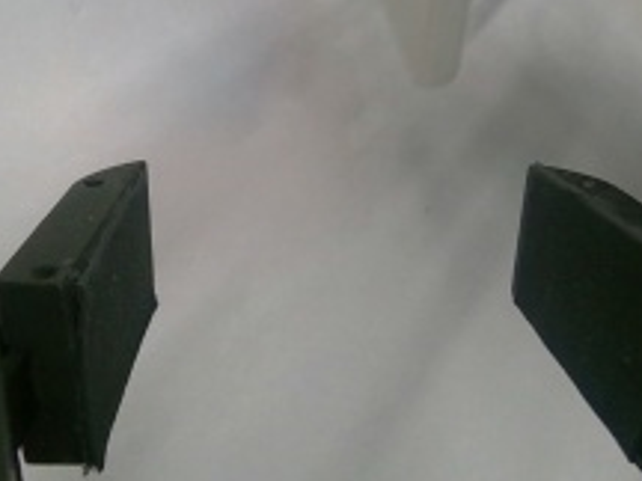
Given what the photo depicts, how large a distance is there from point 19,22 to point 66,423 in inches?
6.31

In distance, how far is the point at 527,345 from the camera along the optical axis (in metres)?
0.235

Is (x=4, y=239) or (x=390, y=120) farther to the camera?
(x=390, y=120)

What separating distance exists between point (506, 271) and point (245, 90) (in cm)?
11.6

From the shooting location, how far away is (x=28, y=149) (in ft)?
0.575

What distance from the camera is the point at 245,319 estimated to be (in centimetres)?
18.6

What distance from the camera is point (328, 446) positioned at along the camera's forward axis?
183 millimetres

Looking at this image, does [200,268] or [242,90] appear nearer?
[200,268]

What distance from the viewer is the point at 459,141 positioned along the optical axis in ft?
0.866

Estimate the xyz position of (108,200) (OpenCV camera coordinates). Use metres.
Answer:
(-0.030, -0.006, 0.090)

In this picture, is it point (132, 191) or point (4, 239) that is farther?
point (4, 239)

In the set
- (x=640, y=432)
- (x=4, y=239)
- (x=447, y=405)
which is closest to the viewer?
(x=640, y=432)

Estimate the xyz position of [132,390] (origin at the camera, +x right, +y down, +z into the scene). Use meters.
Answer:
(-0.048, 0.038, 0.163)

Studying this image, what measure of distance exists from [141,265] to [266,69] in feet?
0.477

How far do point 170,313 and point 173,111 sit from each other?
6.8 centimetres

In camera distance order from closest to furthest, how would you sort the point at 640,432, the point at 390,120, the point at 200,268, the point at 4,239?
the point at 640,432, the point at 4,239, the point at 200,268, the point at 390,120

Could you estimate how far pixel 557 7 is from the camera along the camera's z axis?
346mm

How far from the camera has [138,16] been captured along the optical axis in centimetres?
21.3

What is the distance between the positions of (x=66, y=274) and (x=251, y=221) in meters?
0.131

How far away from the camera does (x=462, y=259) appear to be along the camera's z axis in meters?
0.237

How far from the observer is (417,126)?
25.5 centimetres

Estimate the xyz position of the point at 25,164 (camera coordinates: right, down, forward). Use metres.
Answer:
(-0.083, -0.021, 0.173)

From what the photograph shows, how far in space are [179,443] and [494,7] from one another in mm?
258
